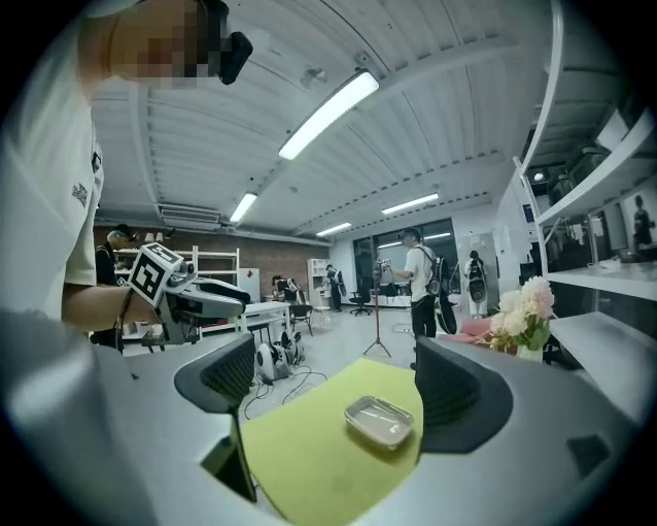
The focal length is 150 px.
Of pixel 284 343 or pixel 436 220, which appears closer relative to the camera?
pixel 284 343

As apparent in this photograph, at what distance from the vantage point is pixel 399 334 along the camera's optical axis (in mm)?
2637

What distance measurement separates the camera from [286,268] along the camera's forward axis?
5.184 meters

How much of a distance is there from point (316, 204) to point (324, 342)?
3032 millimetres

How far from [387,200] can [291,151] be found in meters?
2.851

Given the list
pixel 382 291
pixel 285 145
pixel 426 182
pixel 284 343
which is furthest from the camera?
pixel 382 291

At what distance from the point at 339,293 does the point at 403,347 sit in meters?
3.131

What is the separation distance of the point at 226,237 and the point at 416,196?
5.135 metres

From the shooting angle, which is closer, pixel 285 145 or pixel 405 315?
pixel 285 145

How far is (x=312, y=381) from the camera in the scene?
5.077 feet

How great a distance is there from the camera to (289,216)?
13.625ft

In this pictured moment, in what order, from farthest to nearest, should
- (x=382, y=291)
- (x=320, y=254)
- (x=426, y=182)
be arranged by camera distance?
(x=320, y=254)
(x=382, y=291)
(x=426, y=182)

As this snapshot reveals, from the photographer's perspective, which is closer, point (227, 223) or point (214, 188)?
point (214, 188)

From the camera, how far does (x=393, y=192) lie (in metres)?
2.894

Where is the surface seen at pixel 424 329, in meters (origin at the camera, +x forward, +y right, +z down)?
(1.658, 1.181, 0.816)

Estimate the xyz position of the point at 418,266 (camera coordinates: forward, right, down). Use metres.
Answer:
(1.672, 1.048, 0.042)

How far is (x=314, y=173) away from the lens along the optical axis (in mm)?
2467

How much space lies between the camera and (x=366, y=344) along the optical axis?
2.431 metres

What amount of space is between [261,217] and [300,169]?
213.0 cm

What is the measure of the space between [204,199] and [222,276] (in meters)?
1.958

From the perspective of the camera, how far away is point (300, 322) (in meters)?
4.118

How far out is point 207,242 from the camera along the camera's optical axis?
358.2 centimetres

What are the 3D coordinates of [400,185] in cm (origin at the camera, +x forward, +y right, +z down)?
(279.4, 143.7, -156.5)
